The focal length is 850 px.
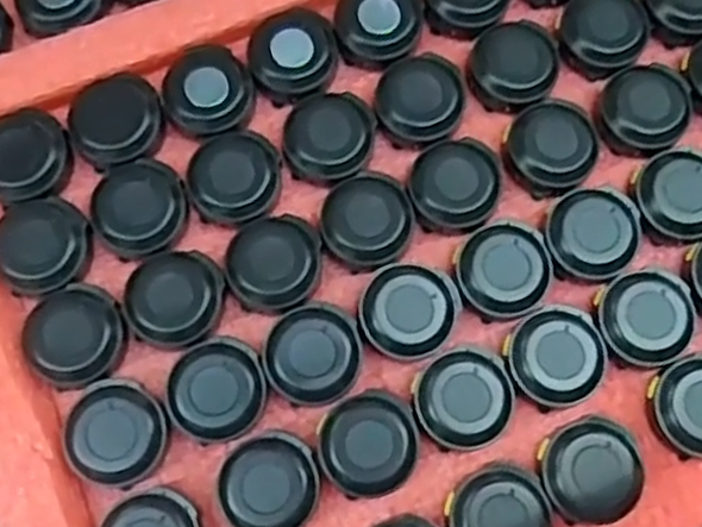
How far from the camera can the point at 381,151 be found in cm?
28.5

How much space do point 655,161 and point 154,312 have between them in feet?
0.54

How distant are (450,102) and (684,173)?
7.8 centimetres

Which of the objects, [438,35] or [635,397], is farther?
[438,35]

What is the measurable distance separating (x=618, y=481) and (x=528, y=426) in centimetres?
3.0

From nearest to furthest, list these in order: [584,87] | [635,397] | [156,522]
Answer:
1. [156,522]
2. [635,397]
3. [584,87]

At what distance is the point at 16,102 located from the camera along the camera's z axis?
0.893 ft

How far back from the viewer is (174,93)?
0.908ft

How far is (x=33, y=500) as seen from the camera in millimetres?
238

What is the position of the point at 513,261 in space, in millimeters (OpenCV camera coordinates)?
(50, -1, 263)

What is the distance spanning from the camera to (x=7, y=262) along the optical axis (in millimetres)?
257

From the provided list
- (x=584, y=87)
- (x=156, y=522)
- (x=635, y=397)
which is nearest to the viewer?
(x=156, y=522)

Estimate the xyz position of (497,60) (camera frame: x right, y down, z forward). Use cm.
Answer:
(4.8, -6.6, 28.0)

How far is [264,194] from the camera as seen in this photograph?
0.890 ft

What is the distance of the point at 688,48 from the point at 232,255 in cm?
16.9

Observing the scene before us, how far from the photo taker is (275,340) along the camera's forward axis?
25.7 cm

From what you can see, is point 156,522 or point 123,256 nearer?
point 156,522

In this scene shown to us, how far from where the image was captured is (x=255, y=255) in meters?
0.26

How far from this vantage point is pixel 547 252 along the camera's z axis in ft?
0.87

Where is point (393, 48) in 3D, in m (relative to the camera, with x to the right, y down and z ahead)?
(0.014, -0.072, 0.286)

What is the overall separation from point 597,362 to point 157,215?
141mm

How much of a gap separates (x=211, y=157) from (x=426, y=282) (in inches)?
3.08

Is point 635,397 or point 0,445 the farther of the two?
point 635,397
